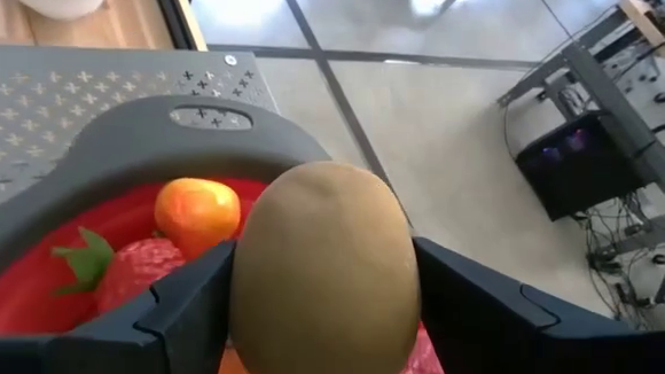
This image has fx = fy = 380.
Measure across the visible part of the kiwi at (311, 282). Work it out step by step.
Physical span ≈ 4.5 cm
Opposite edges: (232, 282), (419, 282)
Span in pixels = 419 - 232 = 187 px
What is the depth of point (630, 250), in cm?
210.6
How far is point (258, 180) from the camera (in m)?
0.159
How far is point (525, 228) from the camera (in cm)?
199.2
